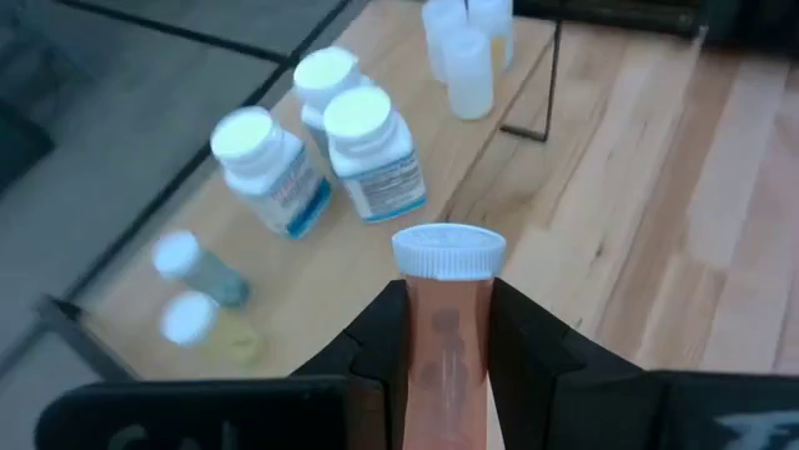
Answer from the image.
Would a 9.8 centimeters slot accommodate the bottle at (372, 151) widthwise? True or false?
True

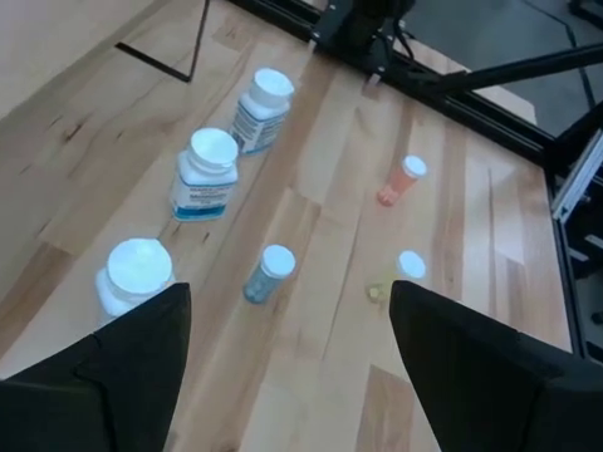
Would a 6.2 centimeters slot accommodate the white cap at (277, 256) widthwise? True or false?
True

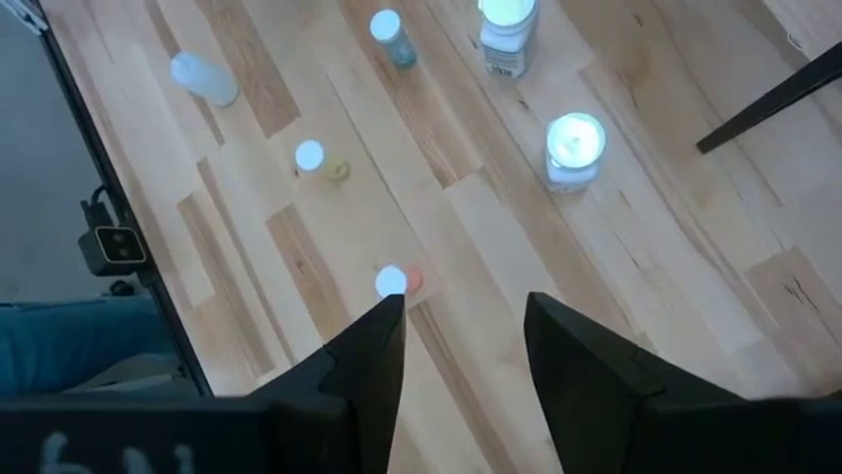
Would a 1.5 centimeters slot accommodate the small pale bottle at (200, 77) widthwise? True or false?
False

